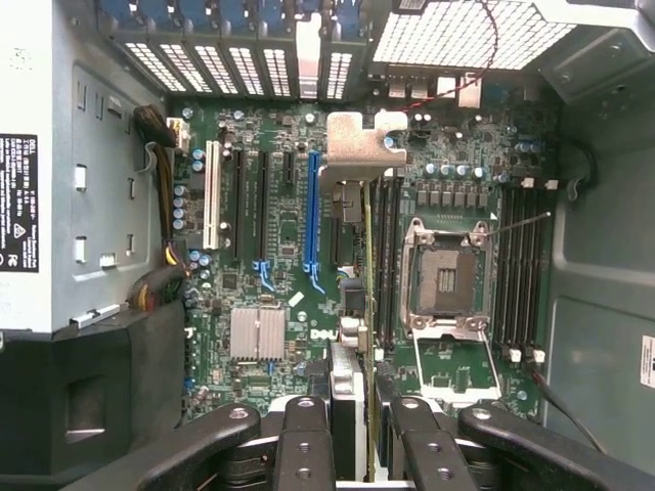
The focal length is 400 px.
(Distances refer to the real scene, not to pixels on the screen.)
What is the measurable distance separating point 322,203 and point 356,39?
136 millimetres

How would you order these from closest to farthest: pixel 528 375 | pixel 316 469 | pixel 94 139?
pixel 316 469
pixel 94 139
pixel 528 375

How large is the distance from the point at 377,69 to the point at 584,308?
0.24 m

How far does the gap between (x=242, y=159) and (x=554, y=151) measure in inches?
10.38

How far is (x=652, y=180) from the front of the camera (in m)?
0.25

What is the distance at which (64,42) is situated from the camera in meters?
0.20

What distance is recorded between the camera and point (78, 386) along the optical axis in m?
0.20

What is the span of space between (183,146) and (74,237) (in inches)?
5.25

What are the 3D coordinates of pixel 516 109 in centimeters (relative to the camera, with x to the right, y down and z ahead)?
(16.1, -11.9, 33.9)

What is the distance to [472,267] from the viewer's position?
0.34 m

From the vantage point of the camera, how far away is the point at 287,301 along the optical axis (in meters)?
0.34

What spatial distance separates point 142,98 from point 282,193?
0.404 feet

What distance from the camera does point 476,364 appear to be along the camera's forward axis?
0.35m

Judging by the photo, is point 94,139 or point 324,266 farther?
point 324,266

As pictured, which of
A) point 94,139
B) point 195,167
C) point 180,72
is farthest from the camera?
point 195,167

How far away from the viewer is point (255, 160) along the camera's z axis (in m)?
0.33

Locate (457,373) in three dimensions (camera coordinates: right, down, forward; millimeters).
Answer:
(114, 107, 348)

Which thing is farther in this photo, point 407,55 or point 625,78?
point 407,55

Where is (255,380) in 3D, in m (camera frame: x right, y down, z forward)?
(-0.060, 0.109, 0.339)

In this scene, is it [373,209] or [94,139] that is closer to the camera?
[94,139]

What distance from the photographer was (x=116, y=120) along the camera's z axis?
0.817 ft

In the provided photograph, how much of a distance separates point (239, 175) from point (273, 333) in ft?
0.44

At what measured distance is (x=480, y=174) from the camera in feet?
1.09
